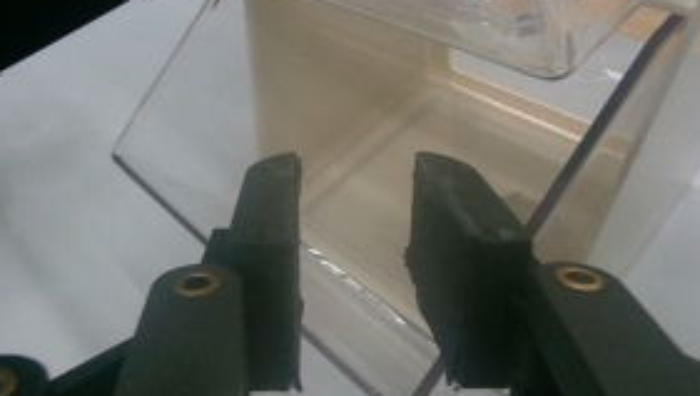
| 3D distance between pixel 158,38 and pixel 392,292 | 26.4 cm |
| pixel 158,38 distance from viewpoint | 37.2 cm |
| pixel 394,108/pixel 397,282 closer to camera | pixel 397,282 |
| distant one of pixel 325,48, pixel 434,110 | pixel 434,110 |
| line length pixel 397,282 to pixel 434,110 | 10.0 cm |
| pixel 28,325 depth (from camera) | 22.2 cm |
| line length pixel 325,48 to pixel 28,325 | 17.3 cm |
